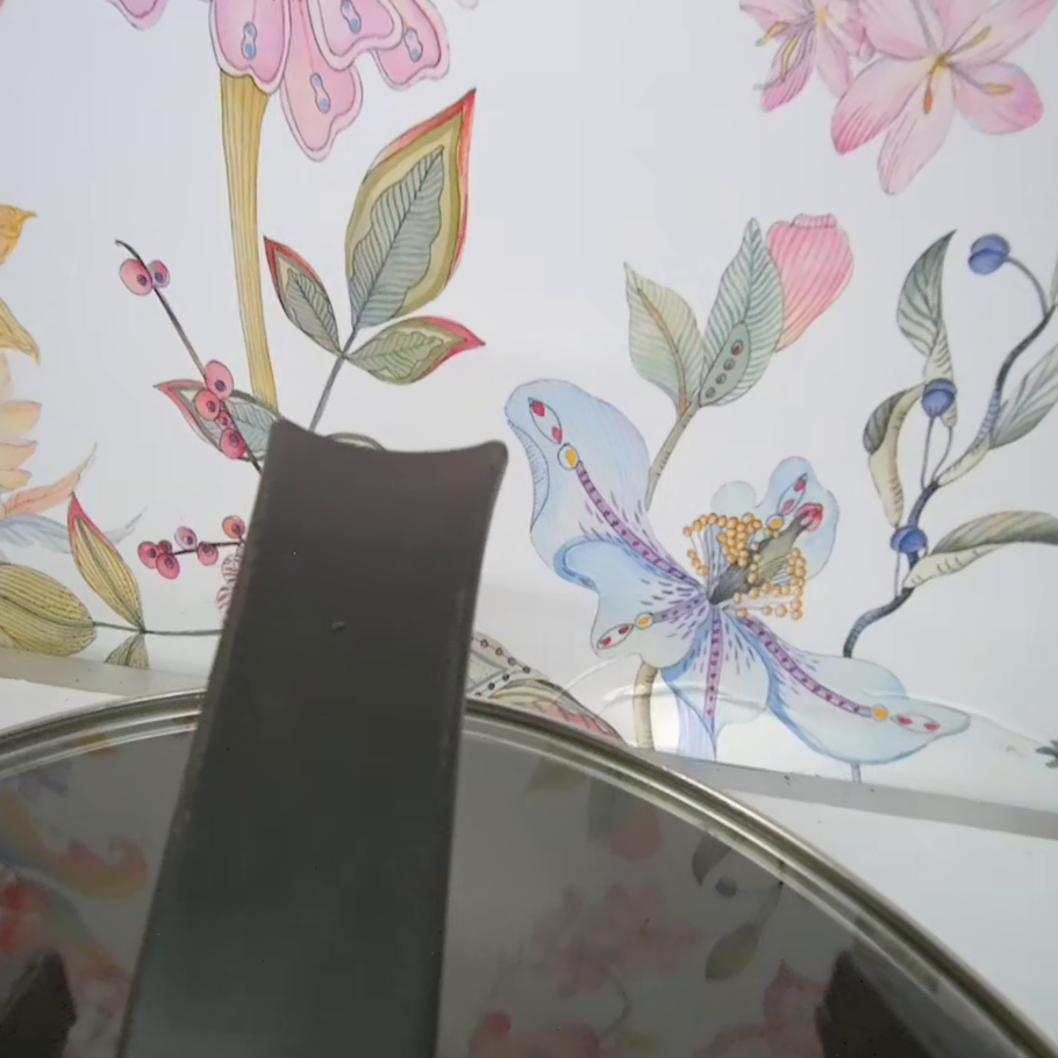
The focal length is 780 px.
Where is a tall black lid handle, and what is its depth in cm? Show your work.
Location: (320, 791)
Opposite edges: (165, 848), (449, 878)
Size in the image = √((449 − 165)² + (878 − 848)²) = 286 px
Actual size ≈ 3.0 cm
Depth = focal length × actual size ÷ size in the image = 780 × 3.0 ÷ 286 = 8.2 cm
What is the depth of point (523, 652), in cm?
36.0
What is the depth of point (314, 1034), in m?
0.073
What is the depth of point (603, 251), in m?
0.279
